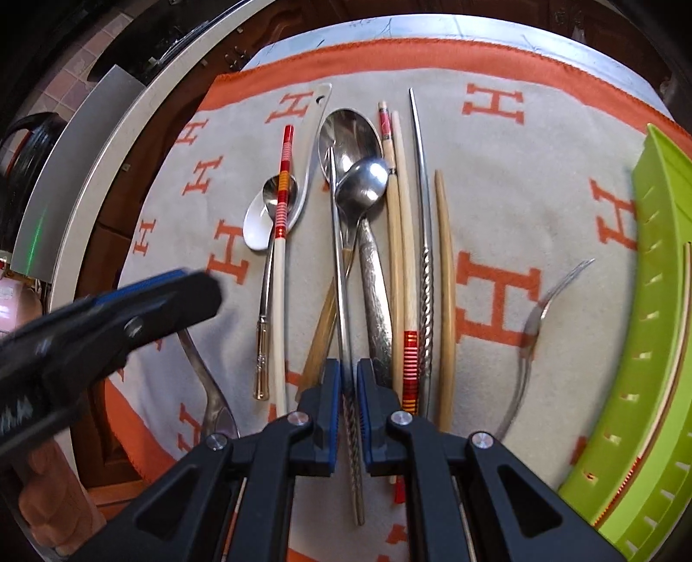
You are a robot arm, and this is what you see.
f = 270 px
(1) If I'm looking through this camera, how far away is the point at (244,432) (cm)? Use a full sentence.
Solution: In camera coordinates, the point at (244,432) has a depth of 14.4 centimeters.
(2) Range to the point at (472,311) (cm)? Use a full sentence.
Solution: The depth of the point at (472,311) is 11.6 centimeters.
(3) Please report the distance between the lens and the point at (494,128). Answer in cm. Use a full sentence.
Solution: In camera coordinates, the point at (494,128) has a depth of 12.7 centimeters.
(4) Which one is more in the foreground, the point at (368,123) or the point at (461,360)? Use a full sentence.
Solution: Measured from the camera, the closer of the point at (368,123) and the point at (461,360) is the point at (461,360).
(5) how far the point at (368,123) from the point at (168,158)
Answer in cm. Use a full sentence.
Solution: distance from the point at (368,123) to the point at (168,158) is roughly 29.1 centimeters
